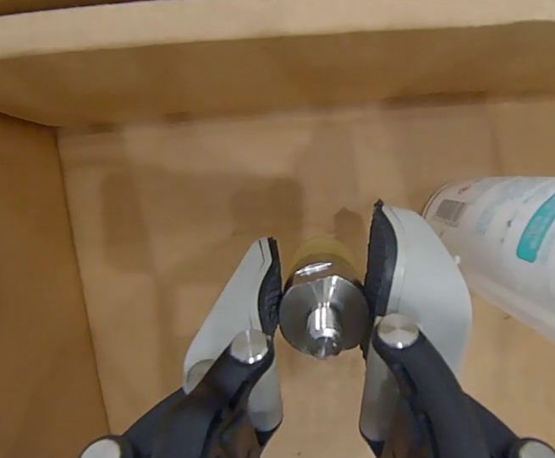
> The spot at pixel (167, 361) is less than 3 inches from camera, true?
no
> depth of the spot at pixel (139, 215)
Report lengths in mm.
154 millimeters, roughly.
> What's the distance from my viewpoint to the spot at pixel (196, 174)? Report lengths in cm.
I'd say 15.1 centimeters.
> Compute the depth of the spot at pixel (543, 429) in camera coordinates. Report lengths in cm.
15.8 centimeters, roughly.
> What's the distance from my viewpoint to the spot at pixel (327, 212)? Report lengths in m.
About 0.151 meters.
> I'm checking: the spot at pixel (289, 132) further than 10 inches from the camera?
no
